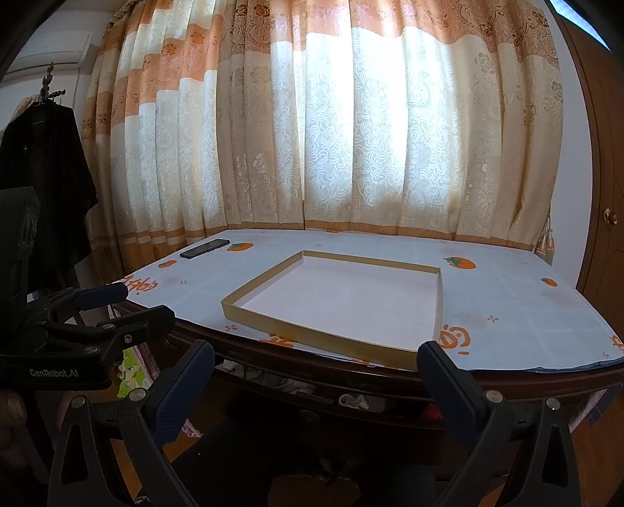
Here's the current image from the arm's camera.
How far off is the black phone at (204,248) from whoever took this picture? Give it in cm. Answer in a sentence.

The black phone at (204,248) is at a depth of 64.1 cm.

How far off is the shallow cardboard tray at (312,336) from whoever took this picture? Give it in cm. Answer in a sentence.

The shallow cardboard tray at (312,336) is at a depth of 24.9 cm.

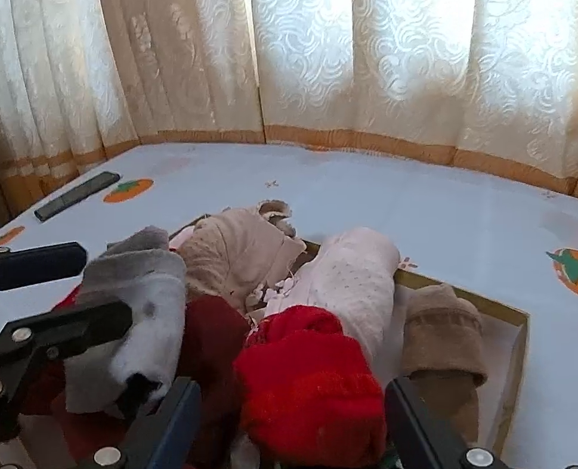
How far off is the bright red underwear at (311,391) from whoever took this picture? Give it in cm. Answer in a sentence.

The bright red underwear at (311,391) is at a depth of 10.9 cm.

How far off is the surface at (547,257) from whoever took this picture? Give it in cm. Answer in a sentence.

The surface at (547,257) is at a depth of 26.9 cm.

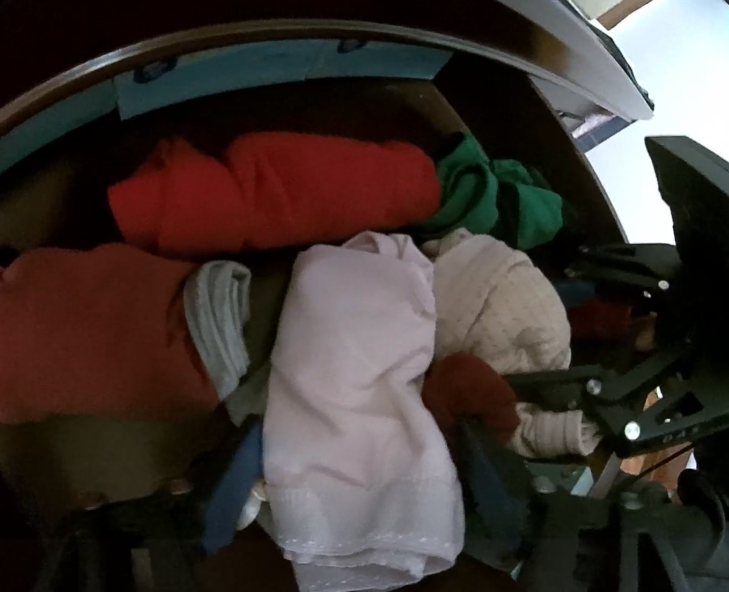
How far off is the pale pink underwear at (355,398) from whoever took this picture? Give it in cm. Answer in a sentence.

The pale pink underwear at (355,398) is at a depth of 9.1 cm.

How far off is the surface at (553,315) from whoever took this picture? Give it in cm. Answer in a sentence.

The surface at (553,315) is at a depth of 11.2 cm.

